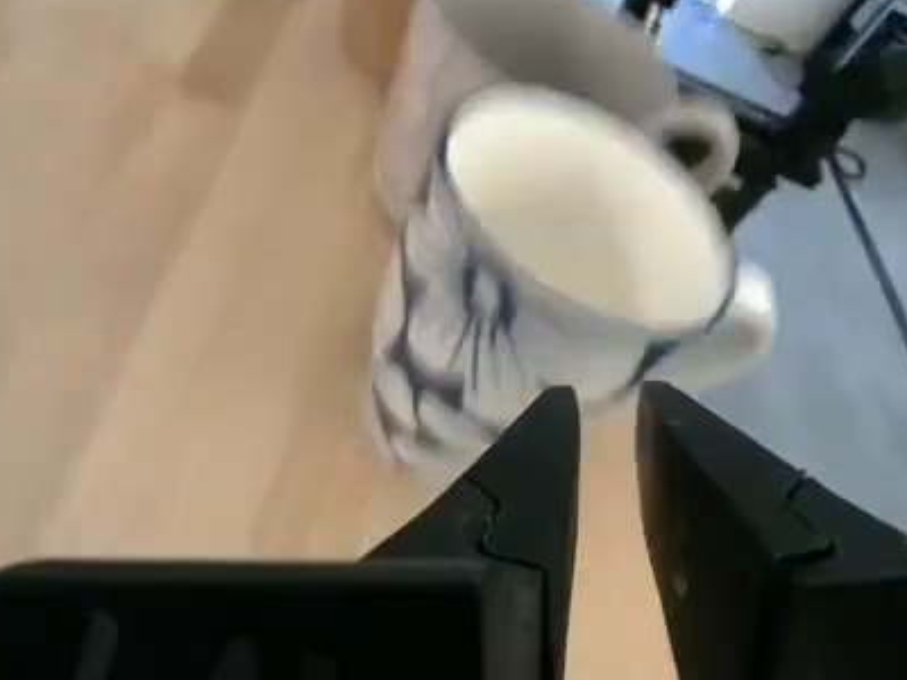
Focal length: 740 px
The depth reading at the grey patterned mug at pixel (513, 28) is 30.8 centimetres.
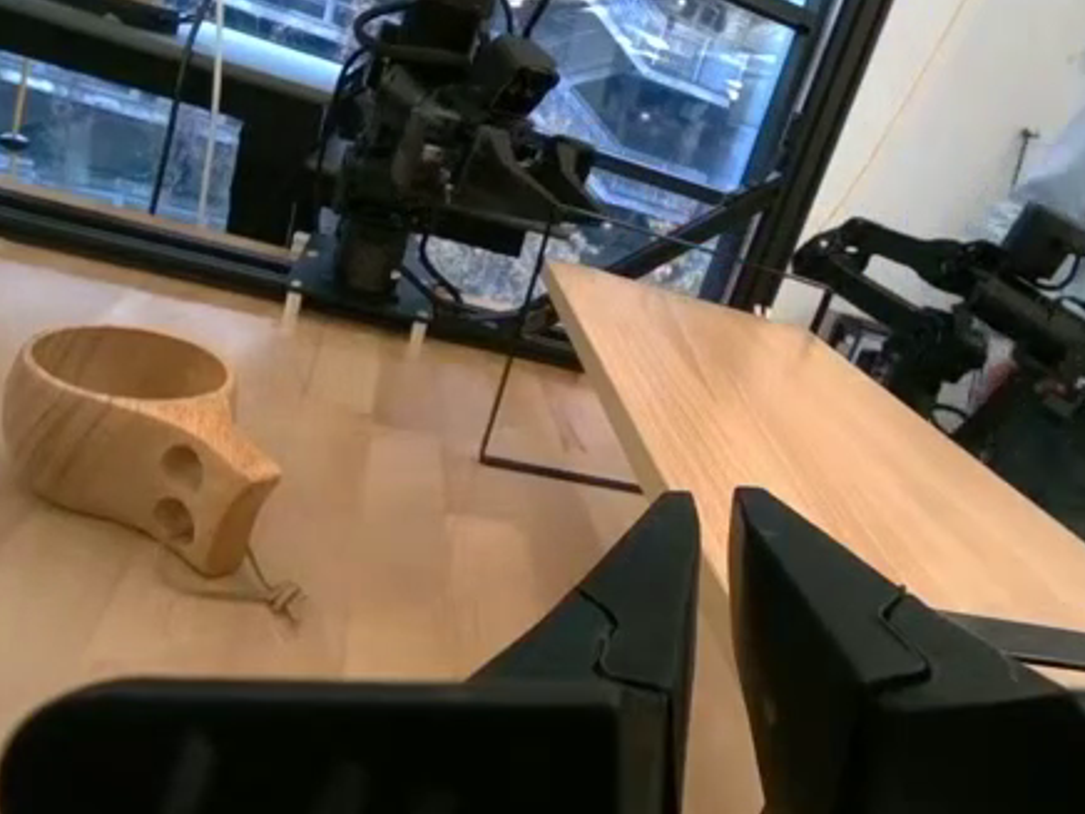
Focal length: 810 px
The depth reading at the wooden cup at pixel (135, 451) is 35.0 centimetres.
